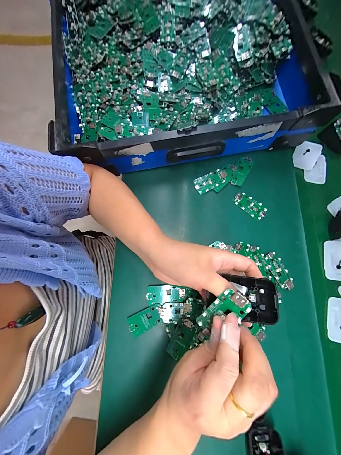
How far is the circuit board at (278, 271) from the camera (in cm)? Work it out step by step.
Endpoints: (268, 253), (289, 290)
Actual span ~ 7.4 cm
Span in the image = sqrt((289 - 268)**2 + (290 - 253)**2) = 43 px
Focal length ~ 170 px
Depth = focal length * actual span / span in the image = 170 * 7.4 / 43 = 29.3 cm
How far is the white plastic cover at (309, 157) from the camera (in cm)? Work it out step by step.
Endpoints: (310, 141), (301, 169)
Actual span ~ 6.1 cm
Span in the image = sqrt((310 - 301)**2 + (169 - 141)**2) = 29 px
Depth = focal length * actual span / span in the image = 170 * 6.1 / 29 = 35.8 cm
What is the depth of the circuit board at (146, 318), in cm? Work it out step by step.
Endpoints: (128, 328), (159, 312)
Actual span ~ 5.6 cm
Span in the image = sqrt((159 - 128)**2 + (328 - 312)**2) = 35 px
Depth = focal length * actual span / span in the image = 170 * 5.6 / 35 = 27.2 cm
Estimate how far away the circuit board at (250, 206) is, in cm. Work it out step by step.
Endpoints: (235, 195), (265, 216)
Actual span ~ 6.9 cm
Span in the image = sqrt((265 - 235)**2 + (216 - 195)**2) = 37 px
Depth = focal length * actual span / span in the image = 170 * 6.9 / 37 = 31.7 cm
